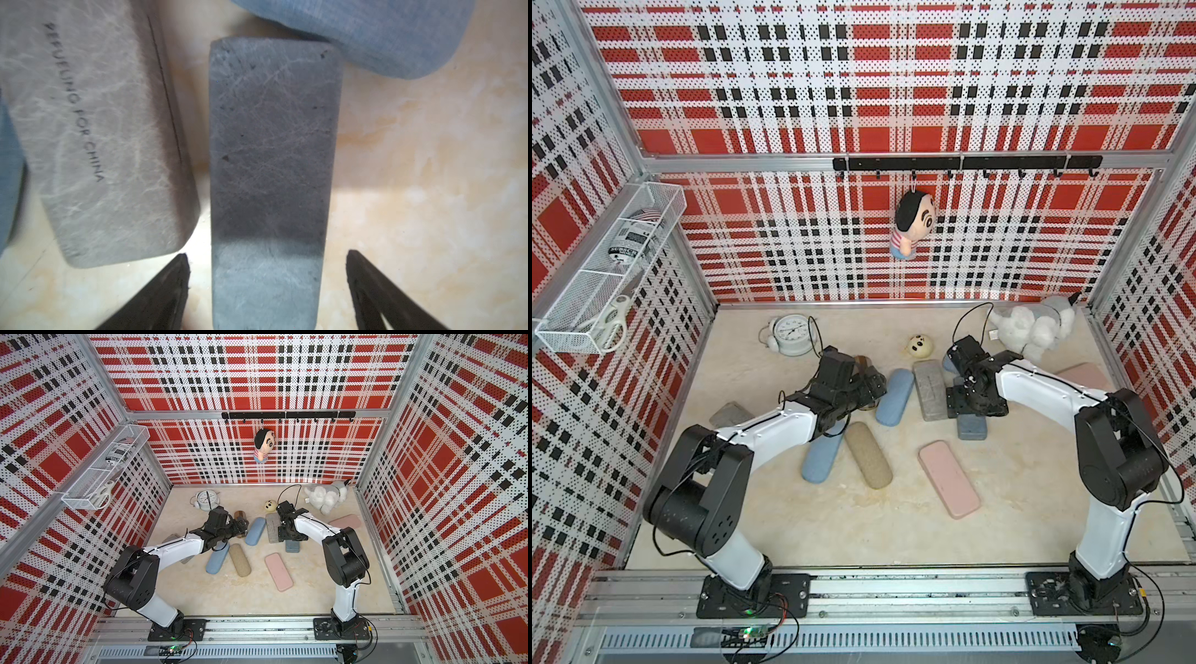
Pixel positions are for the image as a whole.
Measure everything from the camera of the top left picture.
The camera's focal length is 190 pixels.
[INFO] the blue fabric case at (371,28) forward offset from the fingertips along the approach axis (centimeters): 4.6
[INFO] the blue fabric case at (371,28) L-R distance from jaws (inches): 2.0 right
